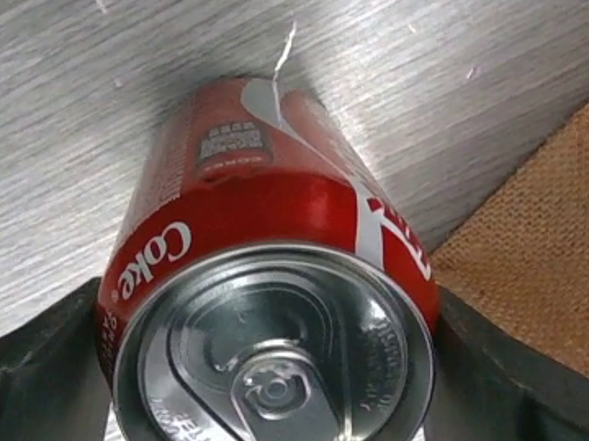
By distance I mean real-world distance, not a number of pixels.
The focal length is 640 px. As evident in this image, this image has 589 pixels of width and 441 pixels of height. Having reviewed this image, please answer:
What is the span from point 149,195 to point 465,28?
12.2 centimetres

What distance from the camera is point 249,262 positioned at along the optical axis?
104mm

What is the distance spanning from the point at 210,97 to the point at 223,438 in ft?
0.325

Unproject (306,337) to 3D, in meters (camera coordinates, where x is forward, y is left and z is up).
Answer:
(0.110, -0.002, -0.020)

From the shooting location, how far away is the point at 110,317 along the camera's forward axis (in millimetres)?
110

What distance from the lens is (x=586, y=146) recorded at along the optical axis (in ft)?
0.669

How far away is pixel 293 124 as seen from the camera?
0.150m

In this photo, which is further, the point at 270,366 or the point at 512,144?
the point at 512,144

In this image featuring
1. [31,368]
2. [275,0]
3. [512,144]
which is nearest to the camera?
[31,368]

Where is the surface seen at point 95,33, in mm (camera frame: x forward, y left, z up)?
(190, 60, 56)

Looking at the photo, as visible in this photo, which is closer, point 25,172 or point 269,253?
point 269,253

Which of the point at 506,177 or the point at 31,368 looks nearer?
the point at 31,368

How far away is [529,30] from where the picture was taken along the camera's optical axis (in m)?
0.204

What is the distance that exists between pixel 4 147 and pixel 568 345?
17.5 centimetres

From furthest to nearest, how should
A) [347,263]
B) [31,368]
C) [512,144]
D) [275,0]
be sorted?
1. [512,144]
2. [275,0]
3. [347,263]
4. [31,368]

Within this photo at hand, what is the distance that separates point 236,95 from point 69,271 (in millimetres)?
92

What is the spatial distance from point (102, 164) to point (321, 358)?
0.405 feet

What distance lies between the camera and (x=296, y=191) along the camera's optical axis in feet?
0.374

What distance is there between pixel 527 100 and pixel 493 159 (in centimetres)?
2.2

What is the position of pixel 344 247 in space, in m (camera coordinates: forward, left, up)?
(0.107, -0.008, -0.004)

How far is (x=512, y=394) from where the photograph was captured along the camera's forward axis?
85 mm

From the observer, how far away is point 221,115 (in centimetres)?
15.7

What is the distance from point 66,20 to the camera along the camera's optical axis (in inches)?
7.40
